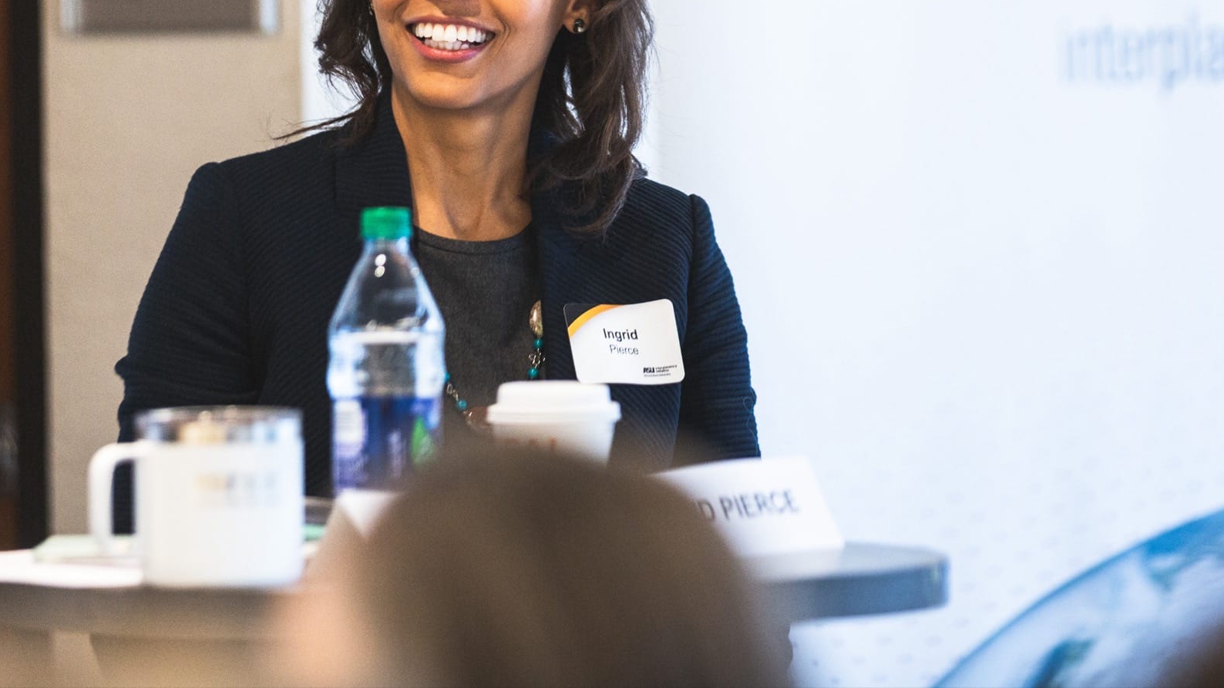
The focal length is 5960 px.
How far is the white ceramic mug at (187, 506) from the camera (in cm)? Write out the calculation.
Edges: (88, 495), (304, 495)
Physical size ≈ 12.9 cm
Apparent size = 304 − 88 = 216 px
Distance from the camera = focal length × physical size / apparent size = 5960 × 12.9 / 216 = 355.9 cm
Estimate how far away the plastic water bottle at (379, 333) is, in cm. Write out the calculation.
Edges: (386, 206), (386, 490)
Physical size ≈ 19.0 cm
Apparent size = 490 − 206 = 284 px
Distance from the camera = focal length × physical size / apparent size = 5960 × 19.0 / 284 = 398.7 cm
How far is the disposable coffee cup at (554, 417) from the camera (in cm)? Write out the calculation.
Edges: (487, 408), (613, 434)
Physical size ≈ 8.0 cm
Apparent size = √((613 − 487)² + (434 − 408)²) = 129 px
Distance from the camera = focal length × physical size / apparent size = 5960 × 8.0 / 129 = 369.6 cm
